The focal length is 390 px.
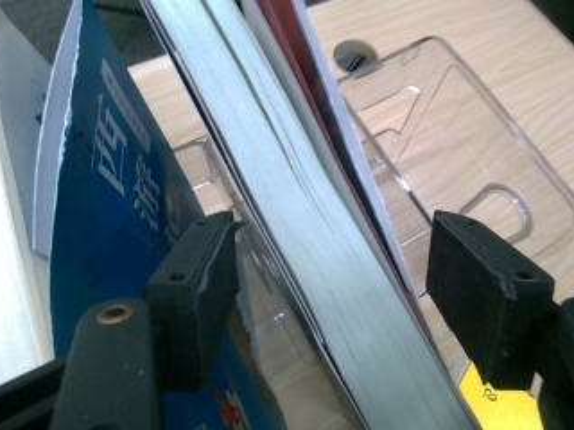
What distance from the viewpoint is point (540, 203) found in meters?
0.221

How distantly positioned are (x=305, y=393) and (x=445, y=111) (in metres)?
0.229

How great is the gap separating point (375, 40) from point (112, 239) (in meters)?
0.403

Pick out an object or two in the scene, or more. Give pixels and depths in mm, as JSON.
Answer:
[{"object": "blue book", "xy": [113, 180], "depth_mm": 121}]

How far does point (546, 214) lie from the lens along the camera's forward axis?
0.221 metres

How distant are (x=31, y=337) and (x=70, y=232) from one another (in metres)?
0.025

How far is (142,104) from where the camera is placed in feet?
0.501

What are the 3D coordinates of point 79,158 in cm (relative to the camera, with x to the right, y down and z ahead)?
(-5.2, -1.4, 9.9)

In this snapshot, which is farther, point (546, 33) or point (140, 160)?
point (546, 33)

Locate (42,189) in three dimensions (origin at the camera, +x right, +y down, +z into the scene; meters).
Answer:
(-0.054, -0.006, 0.086)

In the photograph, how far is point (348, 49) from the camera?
0.423m

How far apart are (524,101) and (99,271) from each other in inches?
18.02

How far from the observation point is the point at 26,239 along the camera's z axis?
84 mm

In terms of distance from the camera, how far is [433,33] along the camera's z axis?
441 millimetres

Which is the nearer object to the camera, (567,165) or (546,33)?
(567,165)

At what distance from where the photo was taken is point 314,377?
0.974 feet

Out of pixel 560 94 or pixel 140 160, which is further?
pixel 560 94

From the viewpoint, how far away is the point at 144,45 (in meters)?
1.126
